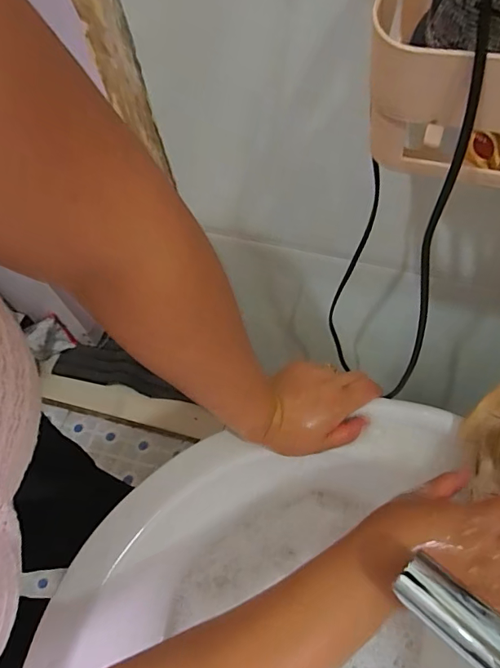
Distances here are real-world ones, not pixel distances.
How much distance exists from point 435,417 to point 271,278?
25.1cm

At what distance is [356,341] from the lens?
590 millimetres

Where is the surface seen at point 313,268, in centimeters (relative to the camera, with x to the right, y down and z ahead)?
(7.3, -6.3, 51.9)

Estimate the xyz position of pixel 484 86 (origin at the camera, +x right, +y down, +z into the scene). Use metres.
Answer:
(0.101, -0.100, 0.212)

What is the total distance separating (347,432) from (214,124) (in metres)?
0.28

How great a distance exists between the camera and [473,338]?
512mm

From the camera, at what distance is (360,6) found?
0.31 m

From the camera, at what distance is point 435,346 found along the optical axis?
540 mm

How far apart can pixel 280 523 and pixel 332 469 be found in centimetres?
8.1

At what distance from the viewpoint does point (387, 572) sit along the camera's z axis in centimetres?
24.1

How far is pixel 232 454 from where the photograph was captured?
0.43 metres

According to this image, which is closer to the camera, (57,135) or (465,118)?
(57,135)

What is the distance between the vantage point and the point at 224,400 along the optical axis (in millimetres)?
347

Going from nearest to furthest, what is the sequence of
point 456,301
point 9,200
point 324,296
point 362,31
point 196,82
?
point 9,200 → point 362,31 → point 196,82 → point 456,301 → point 324,296

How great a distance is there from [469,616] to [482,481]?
138mm

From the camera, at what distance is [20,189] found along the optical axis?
0.19 m

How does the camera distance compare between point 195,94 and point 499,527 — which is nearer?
point 499,527

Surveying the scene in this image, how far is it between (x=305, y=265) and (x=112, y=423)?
0.96 m

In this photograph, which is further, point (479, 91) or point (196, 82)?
point (196, 82)

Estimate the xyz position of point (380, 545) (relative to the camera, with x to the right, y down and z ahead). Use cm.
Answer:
(8.0, 12.9, 25.1)

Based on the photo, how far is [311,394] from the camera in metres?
0.40

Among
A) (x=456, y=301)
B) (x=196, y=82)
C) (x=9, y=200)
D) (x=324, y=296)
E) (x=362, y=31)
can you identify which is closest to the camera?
(x=9, y=200)

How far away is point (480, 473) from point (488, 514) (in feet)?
0.24
